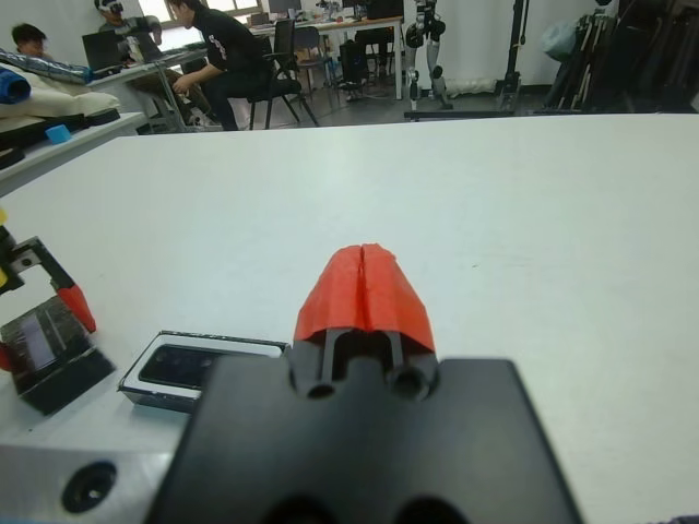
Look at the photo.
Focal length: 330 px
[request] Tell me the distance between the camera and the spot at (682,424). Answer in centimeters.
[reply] 17.0 cm
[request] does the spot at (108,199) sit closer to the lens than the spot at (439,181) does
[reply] No
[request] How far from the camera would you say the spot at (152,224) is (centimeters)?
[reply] 42.8 cm
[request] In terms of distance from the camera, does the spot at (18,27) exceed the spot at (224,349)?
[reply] Yes
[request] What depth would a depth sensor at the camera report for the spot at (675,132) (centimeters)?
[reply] 43.4 cm
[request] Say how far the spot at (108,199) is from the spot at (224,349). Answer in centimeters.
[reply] 45.5 cm
